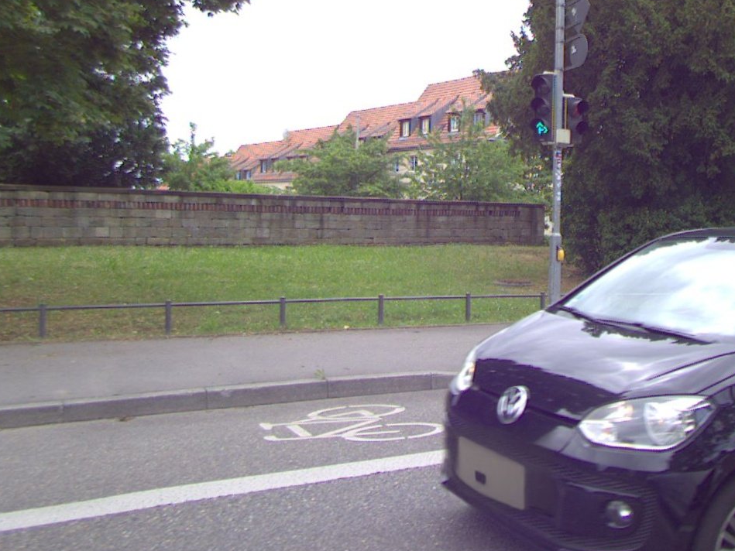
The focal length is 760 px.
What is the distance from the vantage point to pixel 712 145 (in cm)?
1208

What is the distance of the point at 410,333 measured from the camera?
829 centimetres

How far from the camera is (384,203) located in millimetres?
20990

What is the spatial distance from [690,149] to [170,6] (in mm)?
9337

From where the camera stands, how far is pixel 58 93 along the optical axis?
797cm

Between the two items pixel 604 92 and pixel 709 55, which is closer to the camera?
pixel 709 55

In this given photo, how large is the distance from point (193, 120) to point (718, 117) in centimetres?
3446

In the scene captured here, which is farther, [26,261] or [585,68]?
[585,68]

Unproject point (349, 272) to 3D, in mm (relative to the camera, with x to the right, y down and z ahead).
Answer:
(-294, -63, 13488)

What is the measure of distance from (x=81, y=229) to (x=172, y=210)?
196 centimetres

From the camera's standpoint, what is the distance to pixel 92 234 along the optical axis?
56.9 ft

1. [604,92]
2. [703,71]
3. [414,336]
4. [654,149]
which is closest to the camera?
[414,336]

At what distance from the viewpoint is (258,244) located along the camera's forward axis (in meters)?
17.4

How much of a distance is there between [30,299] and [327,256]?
677cm

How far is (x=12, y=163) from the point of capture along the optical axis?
17.2 meters

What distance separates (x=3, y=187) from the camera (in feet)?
54.4

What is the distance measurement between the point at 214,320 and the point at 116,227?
10.0m

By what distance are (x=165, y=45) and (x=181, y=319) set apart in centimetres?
440

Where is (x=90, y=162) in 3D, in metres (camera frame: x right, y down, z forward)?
(-6.15, -2.47, 17.60)

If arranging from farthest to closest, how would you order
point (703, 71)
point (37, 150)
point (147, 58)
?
point (37, 150) → point (703, 71) → point (147, 58)

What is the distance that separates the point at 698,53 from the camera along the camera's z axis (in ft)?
37.7

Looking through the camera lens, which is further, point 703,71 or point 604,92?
point 703,71

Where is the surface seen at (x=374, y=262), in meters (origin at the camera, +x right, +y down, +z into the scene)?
(0.16, -0.25, 14.87)
